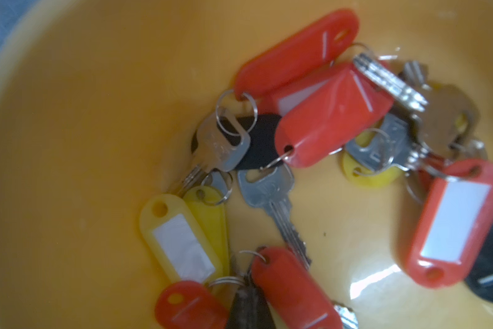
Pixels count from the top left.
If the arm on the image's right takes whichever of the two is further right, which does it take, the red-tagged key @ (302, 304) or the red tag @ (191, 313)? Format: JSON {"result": "the red-tagged key"}
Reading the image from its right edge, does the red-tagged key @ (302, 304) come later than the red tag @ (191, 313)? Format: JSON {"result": "no"}
